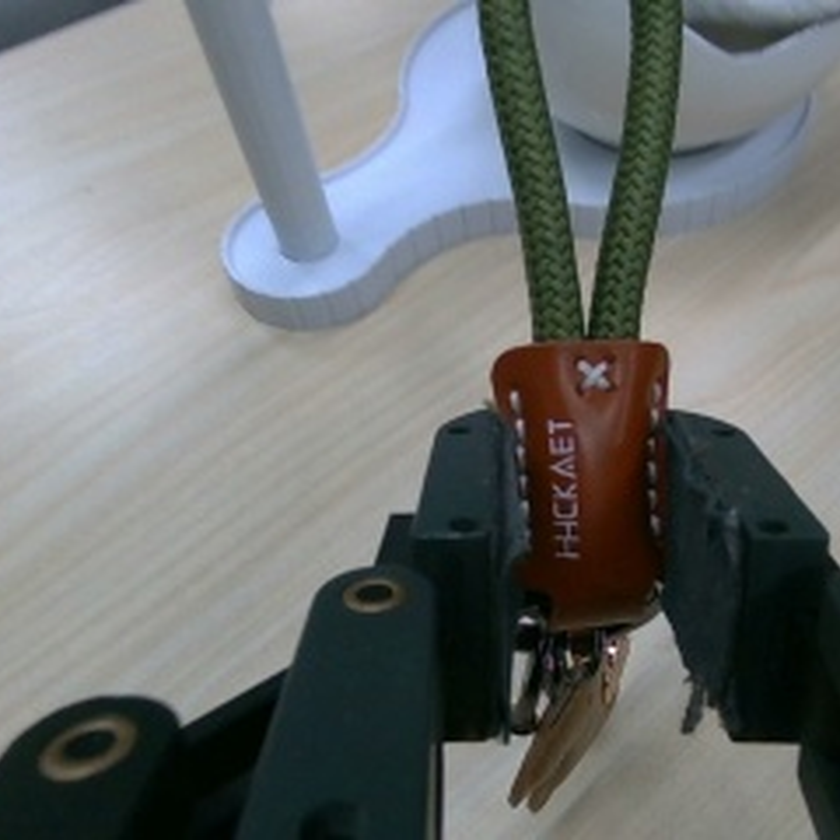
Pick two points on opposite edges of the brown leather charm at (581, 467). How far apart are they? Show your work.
Physical size ≈ 3.7 cm
Opposite edges: (581, 341), (581, 628)
Size in pixels = 628 - 341 = 287 px
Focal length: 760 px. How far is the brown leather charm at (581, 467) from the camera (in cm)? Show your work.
Distance = focal length · physical size / size in pixels = 760 · 3.7 / 287 = 9.8 cm
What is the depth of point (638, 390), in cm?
10.1
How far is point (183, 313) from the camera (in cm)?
26.1
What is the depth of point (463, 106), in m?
0.299
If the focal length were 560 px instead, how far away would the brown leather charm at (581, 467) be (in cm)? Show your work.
Distance = focal length · physical size / size in pixels = 560 · 3.7 / 287 = 7.2 cm
